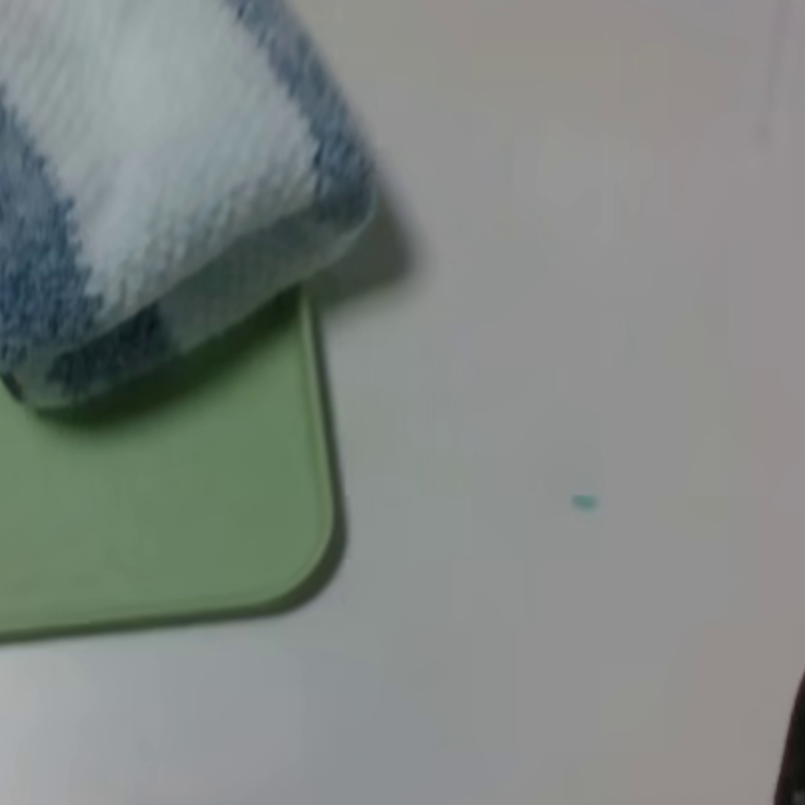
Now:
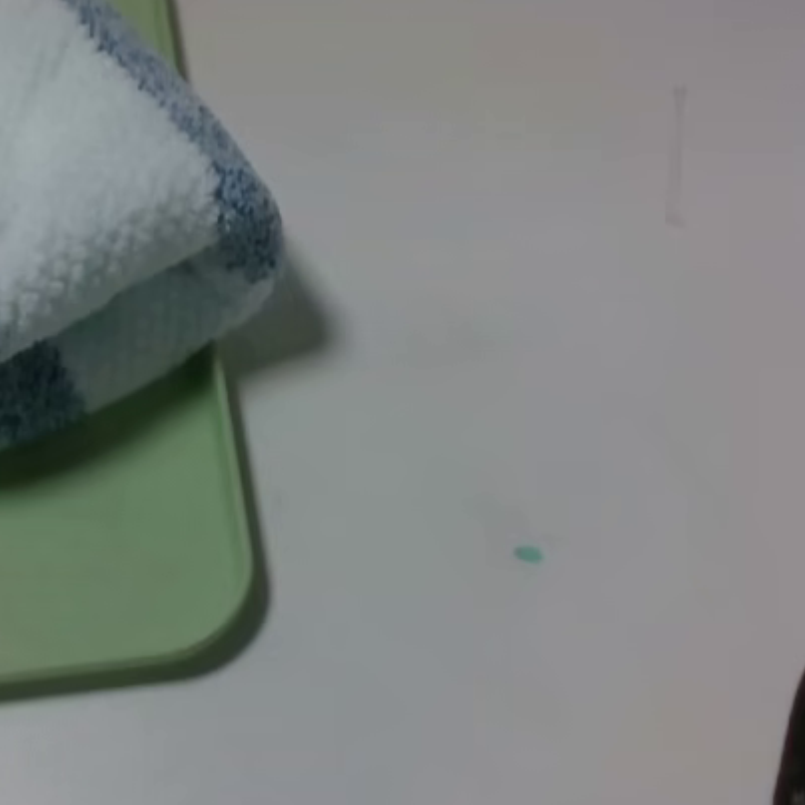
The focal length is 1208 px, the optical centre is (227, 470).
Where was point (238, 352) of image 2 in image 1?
[323, 285]
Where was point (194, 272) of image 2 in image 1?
[286, 224]
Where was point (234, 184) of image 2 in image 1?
[332, 150]
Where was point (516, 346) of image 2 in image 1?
[593, 282]
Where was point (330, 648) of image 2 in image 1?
[400, 589]
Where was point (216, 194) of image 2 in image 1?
[315, 161]
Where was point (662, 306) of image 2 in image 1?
[740, 241]
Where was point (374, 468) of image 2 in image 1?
[448, 410]
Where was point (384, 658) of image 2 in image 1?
[448, 600]
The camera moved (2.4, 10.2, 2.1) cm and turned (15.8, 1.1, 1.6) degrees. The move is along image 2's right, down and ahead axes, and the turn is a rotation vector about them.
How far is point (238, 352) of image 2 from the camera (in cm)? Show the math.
Same point in image 1: (323, 285)
Lens distortion: small
Without the rotation = (323, 285) rotated by (-15.8, -1.1, -1.6) degrees = (299, 618)
Parallax in y = 618 − 352 = 266 px
Pixels from centre = 618 − 470 = 148 px
Depth = (focal length × move down − pixels from centre × move ahead) / parallax = (1208 × 10.2 − 148 × 2.1) / 266 = (12321.6 − 310.8) / 266 = 12010.8 / 266 = 45.2 cm
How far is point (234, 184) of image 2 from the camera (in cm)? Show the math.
Same point in image 1: (332, 150)
Lens distortion: small
Without the rotation = (332, 150) rotated by (-15.8, -1.1, -1.6) degrees = (301, 488)
Parallax in y = 488 − 184 = 304 px
Pixels from centre = 488 − 470 = 18 px
Depth = (focal length × move down − pixels from centre × move ahead) / parallax = (1208 × 10.2 − 18 × 2.1) / 304 = (12321.6 − 37.8) / 304 = 12283.8 / 304 = 40.4 cm
